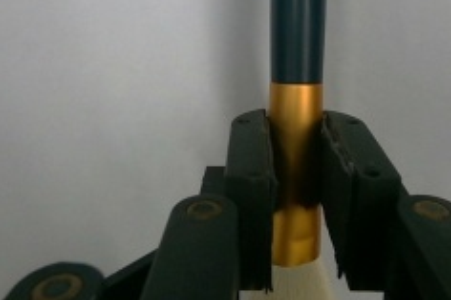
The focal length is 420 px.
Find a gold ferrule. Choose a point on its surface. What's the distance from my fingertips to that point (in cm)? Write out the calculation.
Where the fingertips would meet: pixel (292, 144), depth ≈ 11.2 cm
Gold ferrule: pixel (295, 106), depth ≈ 8.4 cm
Ahead = object depth - fingertip depth = 8.4 - 11.2 = -2.8 cm
Right of the fingertips ≈ -0.2 cm
Down from the fingertips ≈ -0.9 cm
Straight-line distance = √(ahead² + right² + down²) = √((-2.8)² + (-0.2)² + (-0.9)²) = 2.9 cm
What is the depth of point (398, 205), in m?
0.070
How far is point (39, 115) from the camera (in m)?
0.121
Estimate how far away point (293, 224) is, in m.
0.089
